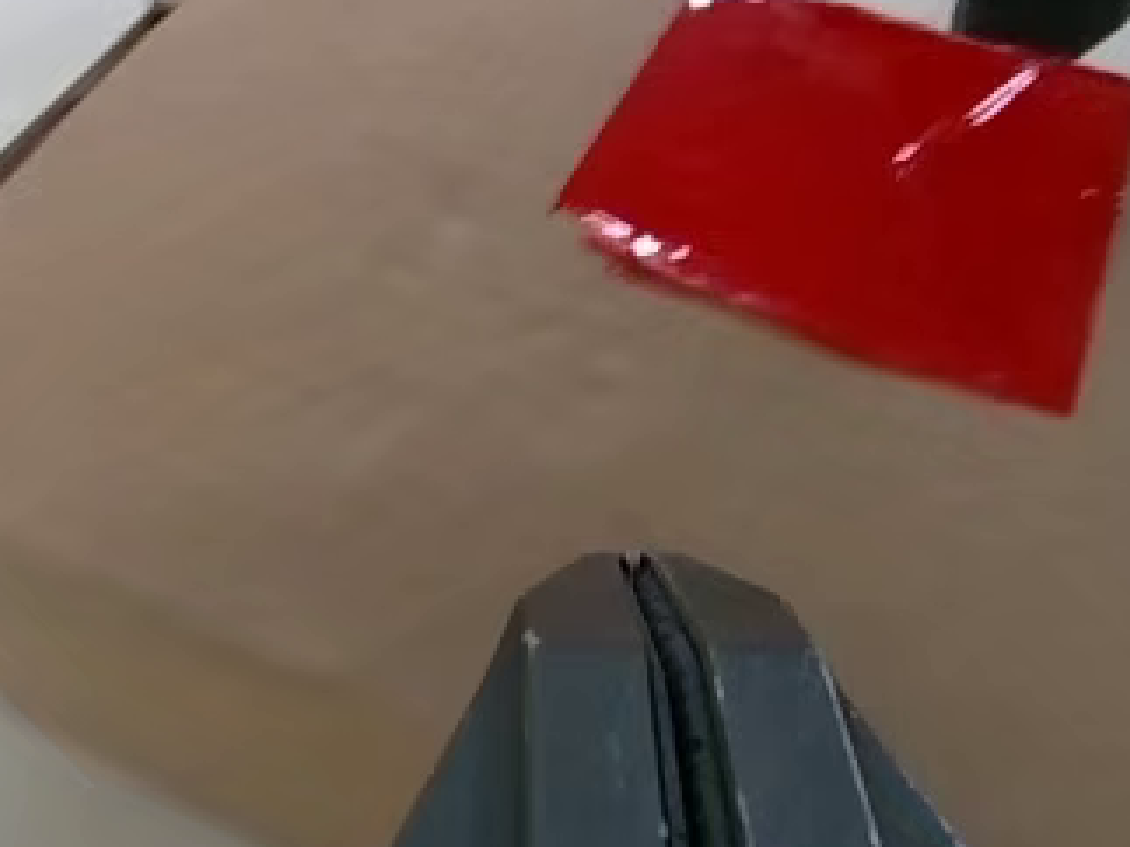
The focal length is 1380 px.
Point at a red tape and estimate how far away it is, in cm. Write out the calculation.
Position in the image: (900, 190)
Edges: (615, 118), (1108, 251)
Apparent size = sqrt((1108 - 615)^2 + (251 - 118)^2) = 511 px
Real size: about 4.5 cm
Depth = focal length * real size / apparent size = 1380 * 4.5 / 511 = 12.2 cm
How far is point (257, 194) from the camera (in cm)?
12.3
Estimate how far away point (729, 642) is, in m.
0.082
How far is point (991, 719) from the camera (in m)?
0.094
